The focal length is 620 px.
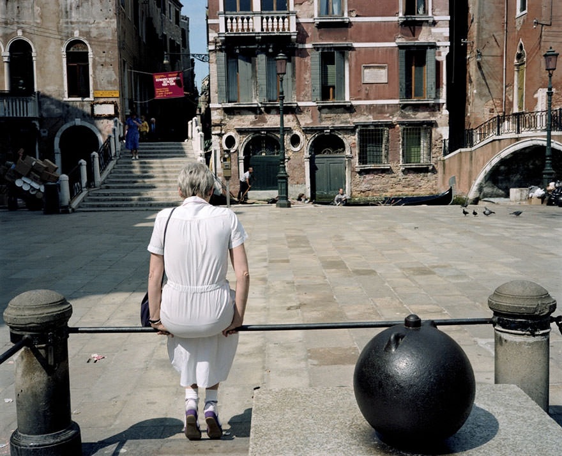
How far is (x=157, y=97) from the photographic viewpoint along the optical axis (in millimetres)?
28422

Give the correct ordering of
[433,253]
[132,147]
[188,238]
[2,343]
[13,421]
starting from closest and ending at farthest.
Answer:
[188,238] < [13,421] < [2,343] < [433,253] < [132,147]

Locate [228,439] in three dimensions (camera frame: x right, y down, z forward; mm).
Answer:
(-322, 1305, 3838)

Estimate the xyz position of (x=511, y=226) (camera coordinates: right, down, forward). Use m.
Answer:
(5.28, -0.04, 14.20)

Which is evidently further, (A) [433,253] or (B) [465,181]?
(B) [465,181]

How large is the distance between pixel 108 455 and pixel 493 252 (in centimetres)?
843

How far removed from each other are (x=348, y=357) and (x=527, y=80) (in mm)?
24333

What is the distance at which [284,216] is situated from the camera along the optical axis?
1752 centimetres

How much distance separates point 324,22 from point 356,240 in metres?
17.7

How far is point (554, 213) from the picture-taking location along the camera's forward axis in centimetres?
1703

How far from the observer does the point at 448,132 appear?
93.3 feet

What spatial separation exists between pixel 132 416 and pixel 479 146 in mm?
23381

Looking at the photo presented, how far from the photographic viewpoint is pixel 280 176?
21.3 meters

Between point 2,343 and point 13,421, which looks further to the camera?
point 2,343

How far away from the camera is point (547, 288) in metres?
7.84

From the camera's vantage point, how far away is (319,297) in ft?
25.3

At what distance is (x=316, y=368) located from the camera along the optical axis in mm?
5246

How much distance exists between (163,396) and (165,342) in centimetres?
141

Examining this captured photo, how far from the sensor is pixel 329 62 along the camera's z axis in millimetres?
27859

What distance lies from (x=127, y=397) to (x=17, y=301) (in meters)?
1.63

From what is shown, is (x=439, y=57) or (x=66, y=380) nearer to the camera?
(x=66, y=380)

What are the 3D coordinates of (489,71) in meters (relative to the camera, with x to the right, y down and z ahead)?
(9.56, -7.19, 28.47)

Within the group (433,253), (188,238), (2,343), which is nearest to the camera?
(188,238)
